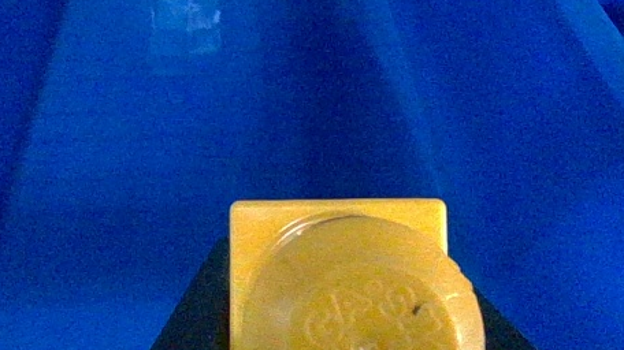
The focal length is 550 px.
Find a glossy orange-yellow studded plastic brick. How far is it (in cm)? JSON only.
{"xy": [359, 337], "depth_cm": 6.2}
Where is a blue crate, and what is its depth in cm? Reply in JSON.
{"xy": [118, 18], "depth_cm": 49.0}
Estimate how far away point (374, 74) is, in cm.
44.3
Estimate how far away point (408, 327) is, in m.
0.062
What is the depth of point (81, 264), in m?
0.341
